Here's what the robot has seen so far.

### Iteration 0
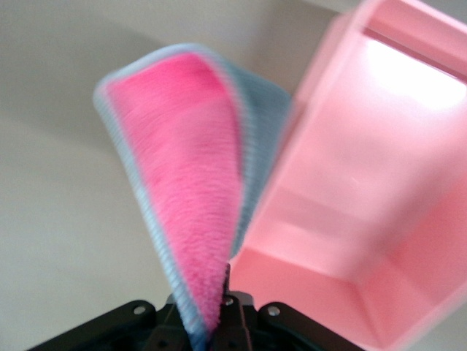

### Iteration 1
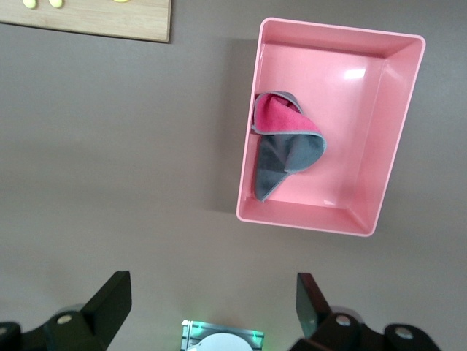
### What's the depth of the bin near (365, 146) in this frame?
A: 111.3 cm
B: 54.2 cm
B

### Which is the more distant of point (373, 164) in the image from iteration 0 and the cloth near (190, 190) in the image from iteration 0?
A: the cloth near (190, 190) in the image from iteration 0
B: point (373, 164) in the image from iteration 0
B

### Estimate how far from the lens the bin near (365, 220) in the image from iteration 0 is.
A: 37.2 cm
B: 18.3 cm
A

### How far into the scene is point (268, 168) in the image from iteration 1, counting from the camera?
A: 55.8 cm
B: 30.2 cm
A

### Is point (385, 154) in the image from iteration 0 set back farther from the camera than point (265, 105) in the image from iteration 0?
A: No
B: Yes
B

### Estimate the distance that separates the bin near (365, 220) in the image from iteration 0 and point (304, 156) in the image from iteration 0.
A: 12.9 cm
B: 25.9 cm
A

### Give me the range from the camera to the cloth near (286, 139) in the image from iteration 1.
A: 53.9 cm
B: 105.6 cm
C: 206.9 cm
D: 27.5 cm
A

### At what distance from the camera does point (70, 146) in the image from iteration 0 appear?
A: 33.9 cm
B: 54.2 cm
A

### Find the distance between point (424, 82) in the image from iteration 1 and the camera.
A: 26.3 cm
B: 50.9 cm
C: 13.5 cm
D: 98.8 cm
B

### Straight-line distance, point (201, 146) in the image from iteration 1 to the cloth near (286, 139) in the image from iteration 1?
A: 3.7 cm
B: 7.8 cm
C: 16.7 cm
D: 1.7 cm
C

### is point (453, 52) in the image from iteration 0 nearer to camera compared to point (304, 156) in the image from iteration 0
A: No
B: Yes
B

